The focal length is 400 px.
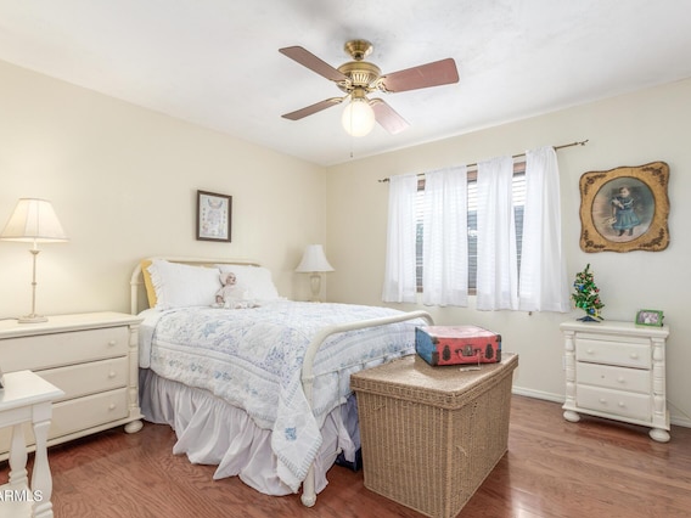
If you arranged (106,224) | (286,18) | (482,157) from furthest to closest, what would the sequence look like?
(482,157) → (106,224) → (286,18)

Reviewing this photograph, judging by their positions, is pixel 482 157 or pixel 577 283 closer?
pixel 577 283

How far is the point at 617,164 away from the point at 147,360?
381cm

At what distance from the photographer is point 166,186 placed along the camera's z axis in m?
3.52

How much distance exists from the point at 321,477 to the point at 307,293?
300 centimetres

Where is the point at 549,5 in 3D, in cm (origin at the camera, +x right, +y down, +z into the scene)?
(106, -131, 206)

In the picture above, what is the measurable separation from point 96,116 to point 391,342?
2.81m

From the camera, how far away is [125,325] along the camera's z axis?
2666 millimetres

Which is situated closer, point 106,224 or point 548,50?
point 548,50

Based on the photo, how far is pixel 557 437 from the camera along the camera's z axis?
8.60 feet

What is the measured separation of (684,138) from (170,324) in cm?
386

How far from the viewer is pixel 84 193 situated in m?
3.00

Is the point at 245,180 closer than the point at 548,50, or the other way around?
the point at 548,50

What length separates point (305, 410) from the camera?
179 cm

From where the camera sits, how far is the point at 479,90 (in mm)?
3029

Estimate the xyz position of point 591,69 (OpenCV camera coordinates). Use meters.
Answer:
(1.69, -1.30, 2.72)

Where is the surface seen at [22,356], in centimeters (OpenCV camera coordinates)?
(-180, 55, 221)

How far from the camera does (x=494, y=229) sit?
3604mm

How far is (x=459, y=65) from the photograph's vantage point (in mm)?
2662

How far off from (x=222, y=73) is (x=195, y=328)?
1.77m

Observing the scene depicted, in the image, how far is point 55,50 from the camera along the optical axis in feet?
8.22

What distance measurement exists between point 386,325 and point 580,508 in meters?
1.26

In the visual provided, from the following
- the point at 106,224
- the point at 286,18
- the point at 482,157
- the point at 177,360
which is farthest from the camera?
the point at 482,157
